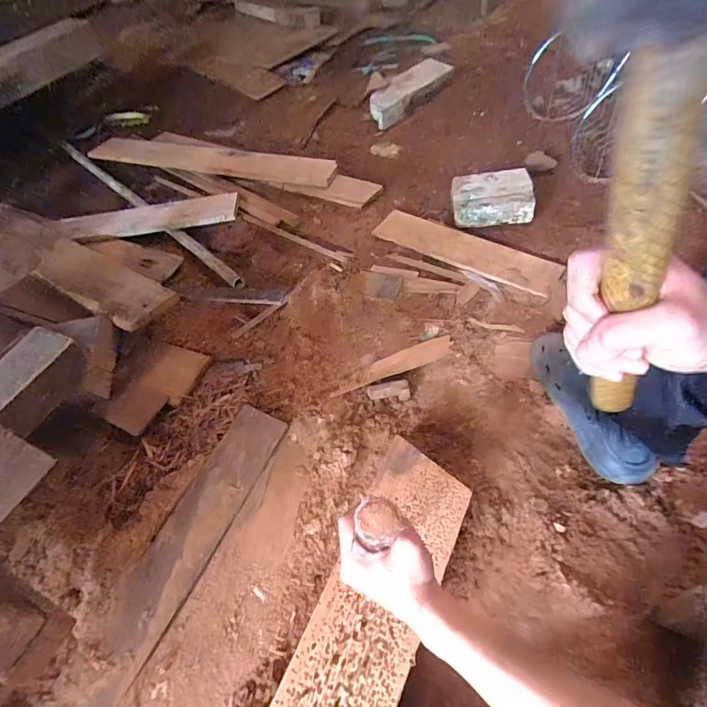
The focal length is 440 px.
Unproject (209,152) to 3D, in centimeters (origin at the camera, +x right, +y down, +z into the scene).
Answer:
(-42.2, -58.8, 127.5)

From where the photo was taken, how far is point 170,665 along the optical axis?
1.764 feet

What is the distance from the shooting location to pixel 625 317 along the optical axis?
0.23 m

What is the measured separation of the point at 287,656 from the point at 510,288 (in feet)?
2.38

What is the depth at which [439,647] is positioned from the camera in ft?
1.17

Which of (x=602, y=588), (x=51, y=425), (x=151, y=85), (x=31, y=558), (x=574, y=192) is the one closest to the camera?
(x=602, y=588)

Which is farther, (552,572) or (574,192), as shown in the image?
(574,192)

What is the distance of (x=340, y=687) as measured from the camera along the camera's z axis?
1.537ft

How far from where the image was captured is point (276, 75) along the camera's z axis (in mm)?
1639

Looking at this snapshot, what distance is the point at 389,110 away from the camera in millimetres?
1362

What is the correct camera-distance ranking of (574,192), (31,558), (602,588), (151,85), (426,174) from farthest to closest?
1. (151,85)
2. (426,174)
3. (574,192)
4. (31,558)
5. (602,588)

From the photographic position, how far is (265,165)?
1.18m

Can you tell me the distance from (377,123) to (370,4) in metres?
1.13

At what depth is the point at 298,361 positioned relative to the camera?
32.16 inches

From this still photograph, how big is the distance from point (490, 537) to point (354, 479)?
0.21 m

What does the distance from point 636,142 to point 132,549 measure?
0.70 metres

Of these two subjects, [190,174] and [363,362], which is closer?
[363,362]

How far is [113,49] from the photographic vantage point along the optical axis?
55.74 inches

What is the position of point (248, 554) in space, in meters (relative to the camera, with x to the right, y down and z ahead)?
(-0.146, 0.279, 0.606)

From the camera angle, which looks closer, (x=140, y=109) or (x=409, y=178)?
(x=409, y=178)

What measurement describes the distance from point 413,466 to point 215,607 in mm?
321

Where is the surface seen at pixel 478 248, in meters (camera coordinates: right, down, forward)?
(0.275, -0.231, 0.957)

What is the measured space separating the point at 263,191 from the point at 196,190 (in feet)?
0.73
